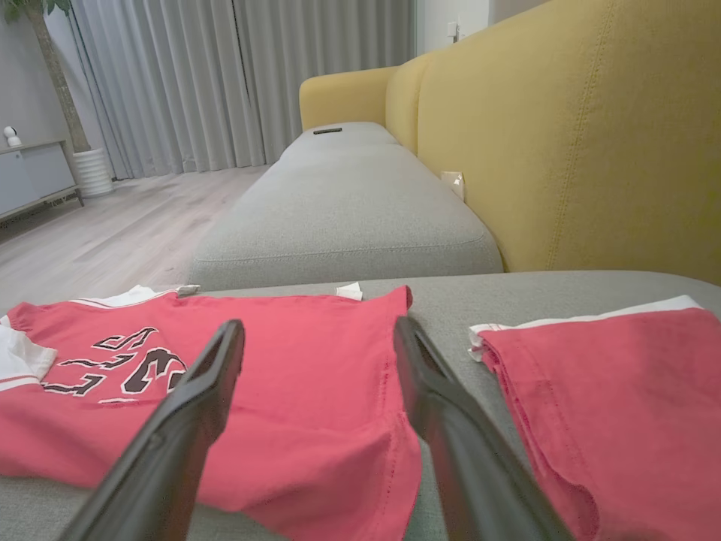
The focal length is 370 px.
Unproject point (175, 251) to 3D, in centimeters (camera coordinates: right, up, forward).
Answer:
(-85.0, 9.2, 162.2)

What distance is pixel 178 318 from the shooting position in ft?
1.141

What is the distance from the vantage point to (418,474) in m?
0.163

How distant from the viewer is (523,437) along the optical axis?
0.194m

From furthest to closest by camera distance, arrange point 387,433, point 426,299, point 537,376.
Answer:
point 426,299 > point 537,376 > point 387,433

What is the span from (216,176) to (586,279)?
3.408 m

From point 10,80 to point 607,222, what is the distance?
3.700 metres

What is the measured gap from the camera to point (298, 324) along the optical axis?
1.067 ft

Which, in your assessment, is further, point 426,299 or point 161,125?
point 161,125

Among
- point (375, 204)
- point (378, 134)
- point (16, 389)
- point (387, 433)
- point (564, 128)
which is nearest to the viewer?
point (387, 433)

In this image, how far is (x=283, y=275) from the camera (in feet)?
2.001

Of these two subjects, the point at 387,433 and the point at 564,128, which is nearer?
the point at 387,433

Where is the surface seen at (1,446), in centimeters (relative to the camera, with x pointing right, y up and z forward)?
(-21.1, -10.3, 18.1)

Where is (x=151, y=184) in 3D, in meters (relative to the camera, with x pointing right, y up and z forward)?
(-1.925, 0.802, 3.260)

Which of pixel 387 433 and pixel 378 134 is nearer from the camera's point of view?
pixel 387 433

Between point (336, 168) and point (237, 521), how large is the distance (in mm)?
978

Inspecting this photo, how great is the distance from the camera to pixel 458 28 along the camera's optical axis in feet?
6.733

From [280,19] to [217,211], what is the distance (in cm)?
206.0

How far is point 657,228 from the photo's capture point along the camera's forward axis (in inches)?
21.40

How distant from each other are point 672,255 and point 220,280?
0.677m

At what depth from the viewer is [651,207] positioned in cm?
53.1

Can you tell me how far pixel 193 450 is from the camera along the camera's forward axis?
6.6 cm

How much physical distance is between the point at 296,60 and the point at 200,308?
3584 millimetres
